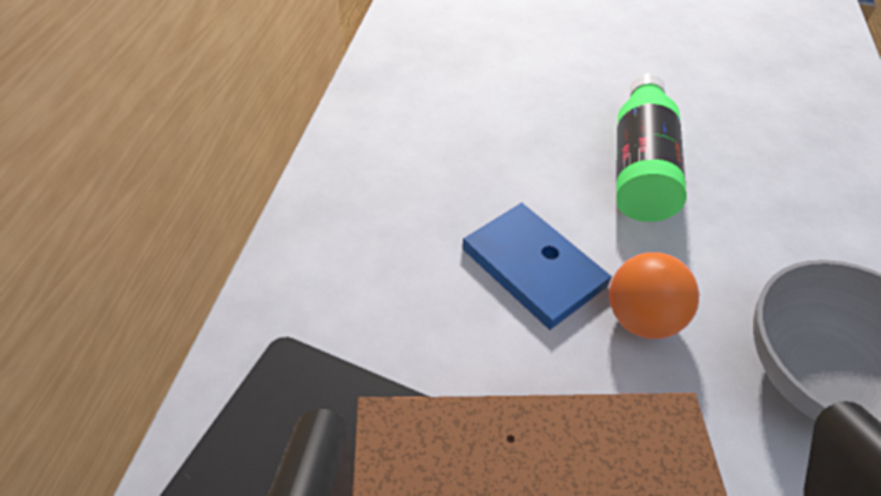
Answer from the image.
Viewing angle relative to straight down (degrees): 40
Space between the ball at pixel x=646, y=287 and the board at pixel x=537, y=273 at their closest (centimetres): 0.9
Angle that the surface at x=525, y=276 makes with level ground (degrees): 0
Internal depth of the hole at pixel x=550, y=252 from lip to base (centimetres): 1.0
